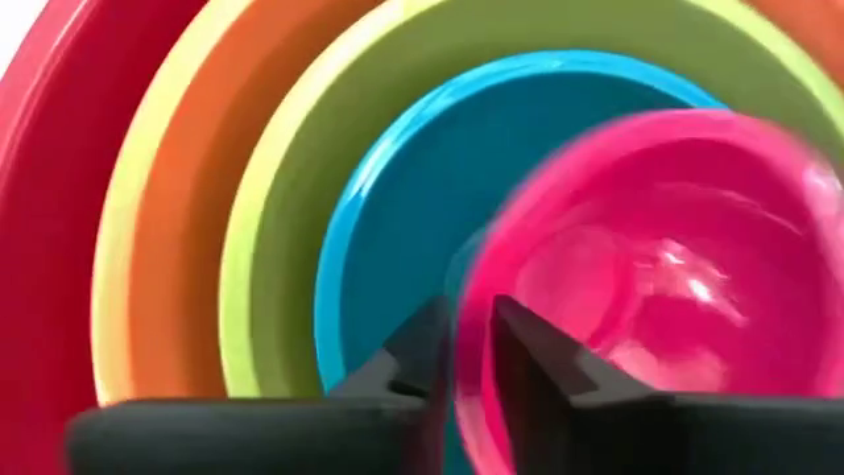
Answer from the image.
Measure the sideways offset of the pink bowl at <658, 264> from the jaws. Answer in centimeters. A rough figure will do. Compared with the fingertips, the pink bowl at <658, 264> sits off to the side by 6 cm right.
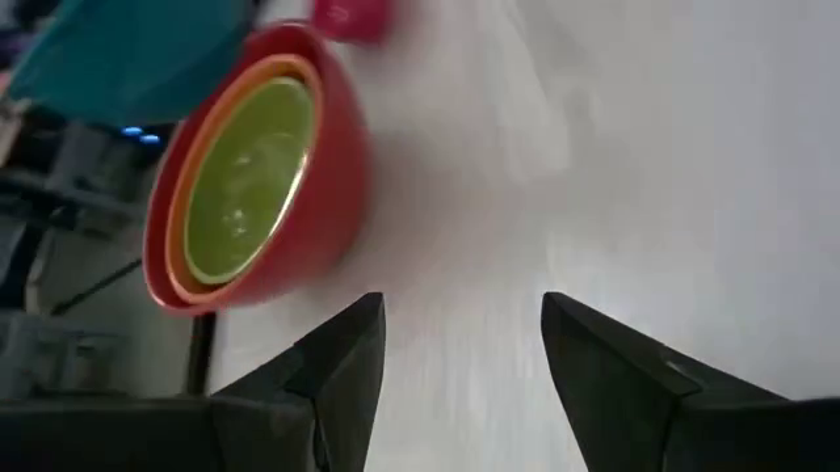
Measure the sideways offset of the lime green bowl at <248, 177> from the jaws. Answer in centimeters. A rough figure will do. Compared with the fingertips, the lime green bowl at <248, 177> sits off to the side by 16 cm left.
